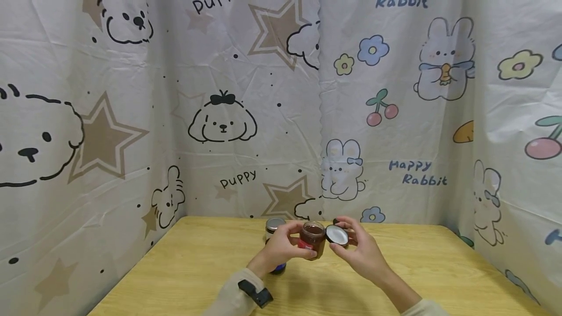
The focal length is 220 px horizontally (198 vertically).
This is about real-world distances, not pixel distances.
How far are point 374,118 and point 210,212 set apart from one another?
709 mm

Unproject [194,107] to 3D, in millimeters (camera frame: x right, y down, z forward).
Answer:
(-289, -189, 718)

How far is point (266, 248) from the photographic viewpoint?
0.470 metres

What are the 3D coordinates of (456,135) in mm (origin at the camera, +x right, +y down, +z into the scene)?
(584, -86, 721)

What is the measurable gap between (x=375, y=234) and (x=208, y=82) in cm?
80.2

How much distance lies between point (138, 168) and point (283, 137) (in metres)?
0.447

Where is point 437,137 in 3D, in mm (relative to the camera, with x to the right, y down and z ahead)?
(524, -80, 727)

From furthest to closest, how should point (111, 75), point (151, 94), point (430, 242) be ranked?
point (430, 242) > point (151, 94) > point (111, 75)

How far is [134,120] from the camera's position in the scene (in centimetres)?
58.0

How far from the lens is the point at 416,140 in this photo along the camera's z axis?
739mm

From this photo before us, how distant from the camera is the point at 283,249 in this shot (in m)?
0.455

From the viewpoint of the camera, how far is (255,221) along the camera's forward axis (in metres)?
0.823

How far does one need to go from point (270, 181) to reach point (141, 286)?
1.543ft

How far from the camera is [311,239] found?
18.33 inches

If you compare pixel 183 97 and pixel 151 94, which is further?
pixel 183 97

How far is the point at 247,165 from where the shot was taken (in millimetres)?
785

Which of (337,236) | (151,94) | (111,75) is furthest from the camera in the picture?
(151,94)

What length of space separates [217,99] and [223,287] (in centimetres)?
59.0

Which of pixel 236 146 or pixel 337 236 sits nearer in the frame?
pixel 337 236

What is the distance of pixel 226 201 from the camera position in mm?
825

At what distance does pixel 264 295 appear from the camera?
0.377m

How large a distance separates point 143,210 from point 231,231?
0.285 m

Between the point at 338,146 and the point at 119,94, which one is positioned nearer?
the point at 119,94
